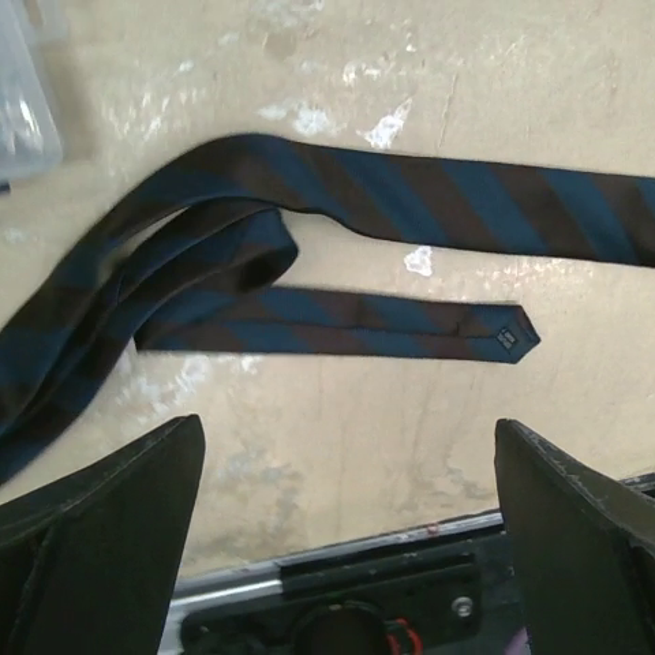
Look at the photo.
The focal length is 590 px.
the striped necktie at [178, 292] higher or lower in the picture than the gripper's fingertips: higher
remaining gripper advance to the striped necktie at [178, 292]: 13 cm
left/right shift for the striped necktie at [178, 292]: 9 cm left
